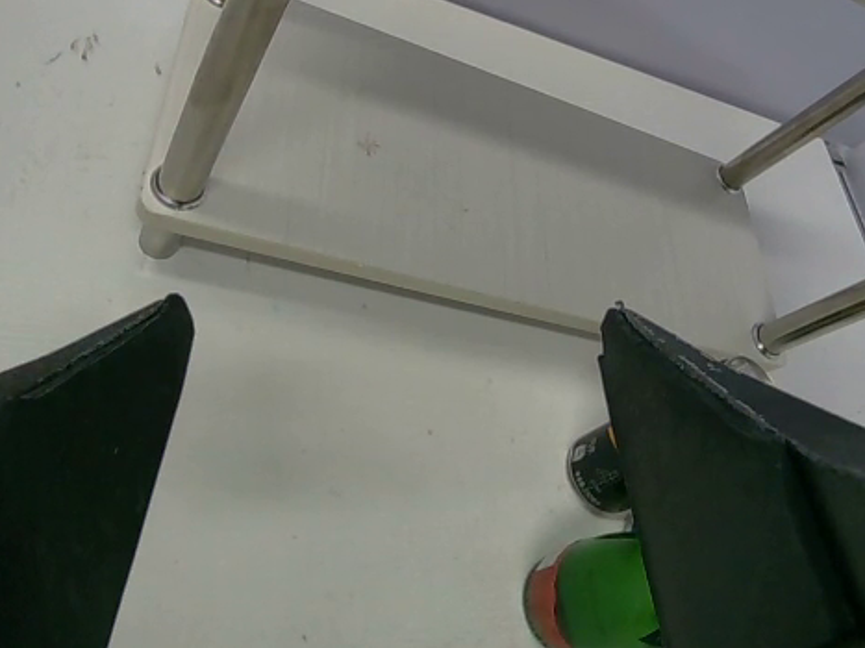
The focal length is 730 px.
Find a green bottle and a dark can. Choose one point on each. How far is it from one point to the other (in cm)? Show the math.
Green bottle: at (586, 595), depth ≈ 40.1 cm
Dark can: at (595, 465), depth ≈ 48.5 cm
Difference in the image plane ≈ 5.2 cm
Depth difference = 48.5 - 40.1 = 8.4 cm
Straight-line distance = √(difference in the image plane² + depth difference²) = √(5.2² + 8.4²) = 9.9 cm
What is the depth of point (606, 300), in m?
0.515
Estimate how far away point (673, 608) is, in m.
0.107
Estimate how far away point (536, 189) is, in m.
0.533
